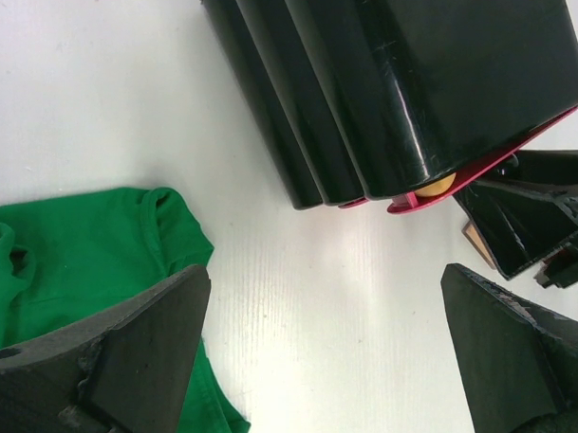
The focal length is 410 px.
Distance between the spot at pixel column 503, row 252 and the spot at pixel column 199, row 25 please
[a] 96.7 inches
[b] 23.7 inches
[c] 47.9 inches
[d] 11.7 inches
d
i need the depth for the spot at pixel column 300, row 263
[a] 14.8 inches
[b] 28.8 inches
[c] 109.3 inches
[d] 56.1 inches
a
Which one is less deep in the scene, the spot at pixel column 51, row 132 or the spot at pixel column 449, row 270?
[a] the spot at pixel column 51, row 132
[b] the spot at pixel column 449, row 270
b
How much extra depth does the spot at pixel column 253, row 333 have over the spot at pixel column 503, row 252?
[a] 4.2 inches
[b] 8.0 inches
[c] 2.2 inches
a
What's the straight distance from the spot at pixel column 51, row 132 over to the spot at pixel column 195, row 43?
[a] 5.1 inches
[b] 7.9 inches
a
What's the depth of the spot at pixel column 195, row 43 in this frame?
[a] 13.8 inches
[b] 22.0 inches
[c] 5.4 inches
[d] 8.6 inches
a
